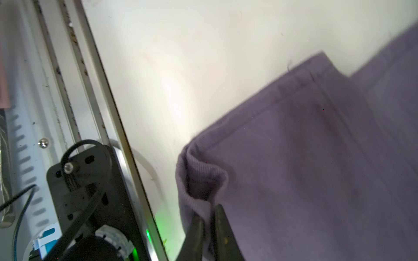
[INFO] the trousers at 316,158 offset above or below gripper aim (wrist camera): up by 15 millimeters
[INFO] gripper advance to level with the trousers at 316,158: 31 millimeters
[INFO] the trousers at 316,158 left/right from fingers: right by 87 millimeters
